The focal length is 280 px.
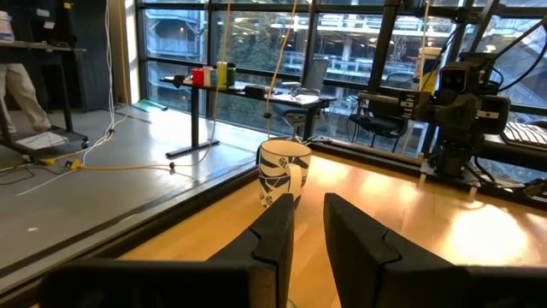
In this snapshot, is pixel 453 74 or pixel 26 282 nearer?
pixel 26 282

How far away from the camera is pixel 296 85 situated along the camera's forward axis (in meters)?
3.217

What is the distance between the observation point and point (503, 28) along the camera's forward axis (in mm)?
2789

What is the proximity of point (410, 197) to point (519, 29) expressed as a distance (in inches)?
130.40

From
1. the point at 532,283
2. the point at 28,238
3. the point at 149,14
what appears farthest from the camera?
the point at 149,14

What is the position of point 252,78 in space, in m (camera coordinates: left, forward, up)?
(0.343, 4.040, 1.141)

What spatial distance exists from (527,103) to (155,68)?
5.193 meters

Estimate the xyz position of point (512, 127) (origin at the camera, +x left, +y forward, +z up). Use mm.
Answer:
(-898, 1039, 109)

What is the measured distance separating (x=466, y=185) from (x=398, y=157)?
0.184 m

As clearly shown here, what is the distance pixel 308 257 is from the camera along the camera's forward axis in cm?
37.2

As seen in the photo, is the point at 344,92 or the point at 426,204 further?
the point at 344,92

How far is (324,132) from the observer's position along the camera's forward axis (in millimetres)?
3663

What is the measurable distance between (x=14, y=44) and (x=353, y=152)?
13.138ft

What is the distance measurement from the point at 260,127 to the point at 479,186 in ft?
11.012

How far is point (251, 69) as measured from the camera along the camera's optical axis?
3.996 meters

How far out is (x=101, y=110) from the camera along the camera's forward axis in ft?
14.320

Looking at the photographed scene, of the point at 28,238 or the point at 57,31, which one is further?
the point at 57,31

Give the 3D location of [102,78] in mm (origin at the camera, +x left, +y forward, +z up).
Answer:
(2728, 4320, 1232)

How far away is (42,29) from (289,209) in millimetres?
4629

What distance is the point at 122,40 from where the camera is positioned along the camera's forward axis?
4473mm

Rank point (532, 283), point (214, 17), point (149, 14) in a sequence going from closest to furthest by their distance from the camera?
point (532, 283) < point (214, 17) < point (149, 14)

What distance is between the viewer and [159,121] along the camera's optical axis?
4234mm

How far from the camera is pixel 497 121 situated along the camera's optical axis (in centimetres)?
47.7
